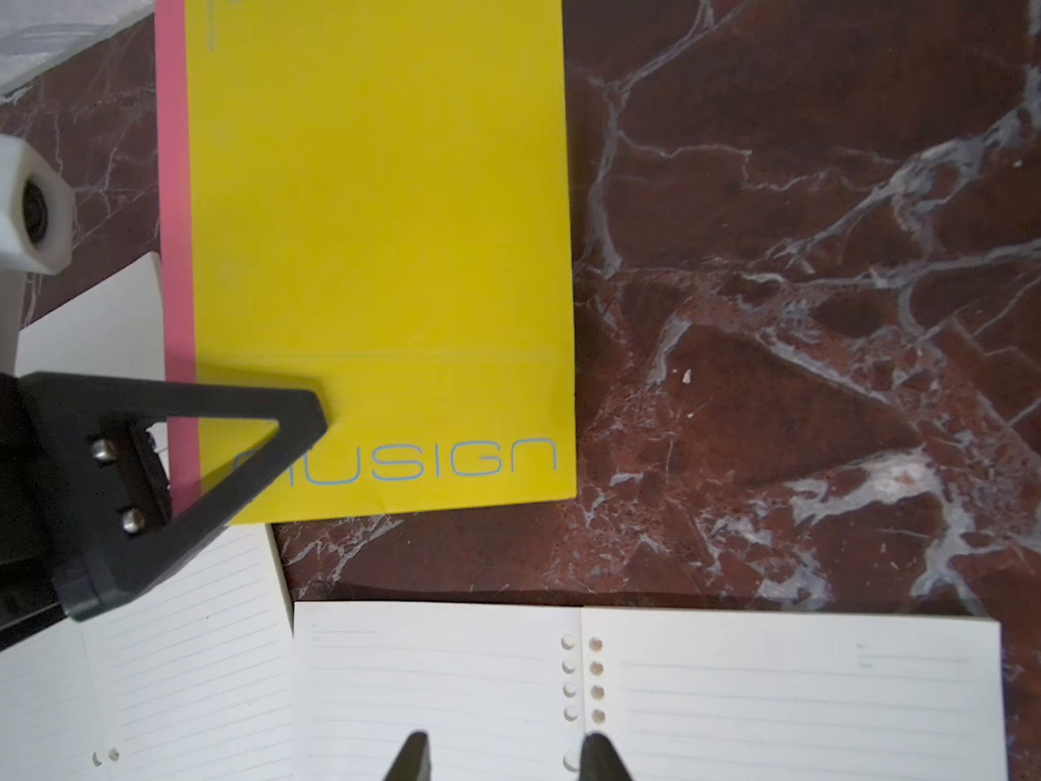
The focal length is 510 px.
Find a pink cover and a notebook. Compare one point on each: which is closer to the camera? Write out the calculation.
Pink cover: at (171, 90), depth ≈ 17.6 cm
Notebook: at (807, 735), depth ≈ 20.2 cm
Depths: 17.6 < 20.2
Closer to the camera: pink cover
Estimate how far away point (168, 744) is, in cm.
29.9
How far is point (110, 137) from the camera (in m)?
0.340
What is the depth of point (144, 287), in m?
0.321
